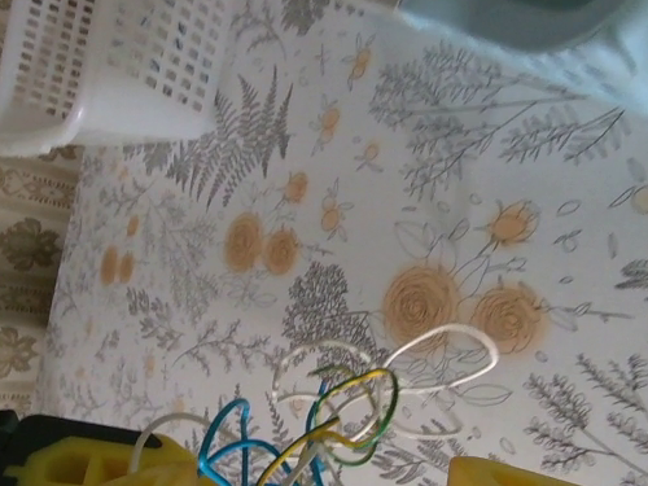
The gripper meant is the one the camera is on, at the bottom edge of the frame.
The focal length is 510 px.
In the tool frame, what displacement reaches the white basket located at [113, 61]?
left: 11.9 cm, up: 6.9 cm, forward: 25.5 cm
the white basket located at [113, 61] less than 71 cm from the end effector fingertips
yes
